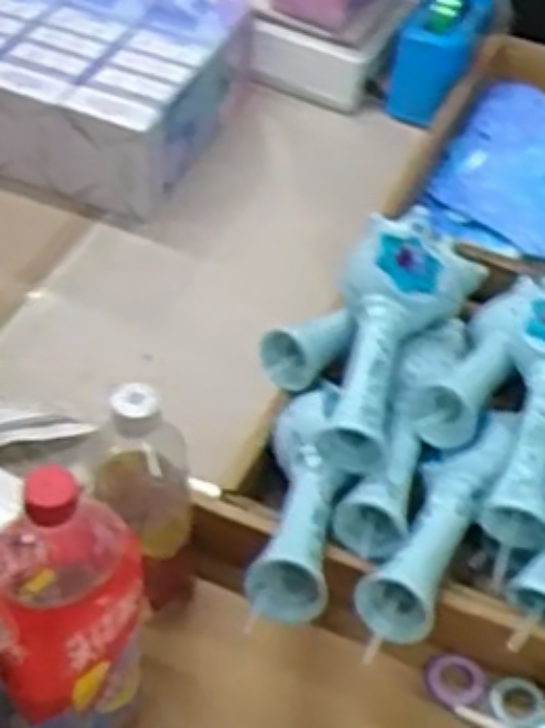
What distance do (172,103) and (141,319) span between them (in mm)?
205

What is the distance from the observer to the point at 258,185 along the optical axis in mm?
1246

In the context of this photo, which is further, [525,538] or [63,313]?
[63,313]

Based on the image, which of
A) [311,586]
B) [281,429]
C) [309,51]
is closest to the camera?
[311,586]

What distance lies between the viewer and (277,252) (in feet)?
3.936

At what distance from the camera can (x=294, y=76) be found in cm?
129.8

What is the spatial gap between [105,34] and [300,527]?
56.9 cm

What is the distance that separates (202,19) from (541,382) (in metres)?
0.528

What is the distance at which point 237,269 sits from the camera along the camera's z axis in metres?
1.126

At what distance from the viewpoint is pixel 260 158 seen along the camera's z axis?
1256mm

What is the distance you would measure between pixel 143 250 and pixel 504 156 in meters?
0.364

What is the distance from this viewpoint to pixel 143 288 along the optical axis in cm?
109.6

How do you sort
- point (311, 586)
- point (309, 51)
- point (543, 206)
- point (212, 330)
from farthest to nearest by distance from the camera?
point (309, 51) → point (543, 206) → point (212, 330) → point (311, 586)

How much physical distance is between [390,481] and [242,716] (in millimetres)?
186

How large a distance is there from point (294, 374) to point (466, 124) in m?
0.413

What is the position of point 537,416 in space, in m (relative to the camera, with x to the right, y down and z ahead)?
(0.190, 0.037, 0.898)

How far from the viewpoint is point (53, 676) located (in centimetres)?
71.8

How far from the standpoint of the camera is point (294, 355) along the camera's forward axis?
0.946 metres

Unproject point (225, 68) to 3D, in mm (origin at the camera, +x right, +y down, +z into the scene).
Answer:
(-46, -285, 1187)

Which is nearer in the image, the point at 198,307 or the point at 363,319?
the point at 363,319

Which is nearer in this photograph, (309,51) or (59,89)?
(59,89)

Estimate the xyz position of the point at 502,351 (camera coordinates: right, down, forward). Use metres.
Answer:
(0.176, -0.010, 0.954)

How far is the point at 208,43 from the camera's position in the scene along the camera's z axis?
46.01 inches
